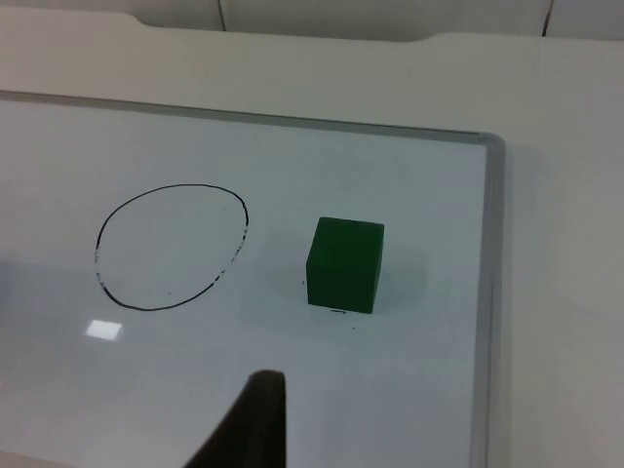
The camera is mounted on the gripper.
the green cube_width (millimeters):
50
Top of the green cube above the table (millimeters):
54
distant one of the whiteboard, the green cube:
whiteboard
